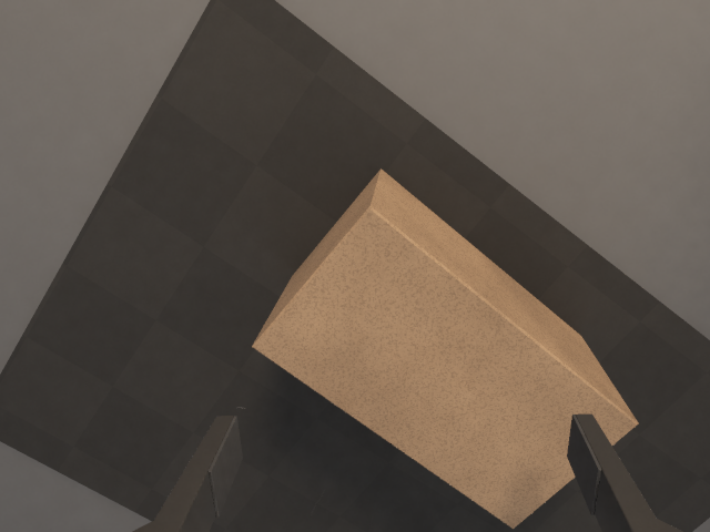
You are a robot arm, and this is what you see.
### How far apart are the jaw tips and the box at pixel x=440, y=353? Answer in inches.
1.5 inches.

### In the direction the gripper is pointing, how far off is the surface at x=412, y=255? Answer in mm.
36 millimetres ahead.

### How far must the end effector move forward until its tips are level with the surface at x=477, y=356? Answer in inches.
1.4 inches in the pointing direction.

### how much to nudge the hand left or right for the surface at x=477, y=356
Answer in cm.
Best guess: 2.6 centimetres right.

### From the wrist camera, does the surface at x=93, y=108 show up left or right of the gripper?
The surface at x=93, y=108? left.

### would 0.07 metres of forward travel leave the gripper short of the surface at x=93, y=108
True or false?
True.

